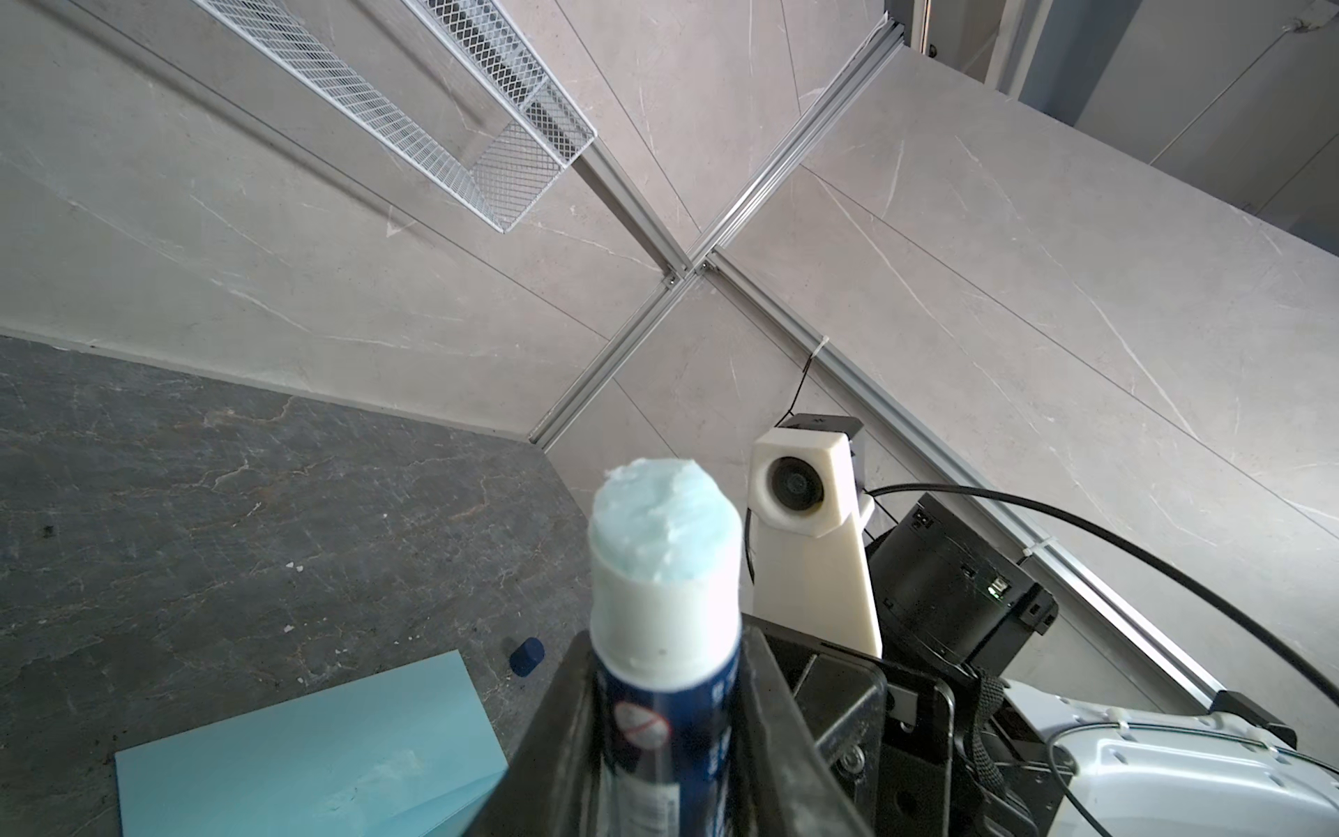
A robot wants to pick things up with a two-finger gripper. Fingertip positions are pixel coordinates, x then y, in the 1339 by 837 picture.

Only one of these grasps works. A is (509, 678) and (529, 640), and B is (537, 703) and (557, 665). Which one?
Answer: A

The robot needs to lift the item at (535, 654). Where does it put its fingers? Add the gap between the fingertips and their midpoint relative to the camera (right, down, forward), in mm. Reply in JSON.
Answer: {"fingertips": [[509, 643], [538, 680]], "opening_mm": 45, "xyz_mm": [-148, 252, 475]}

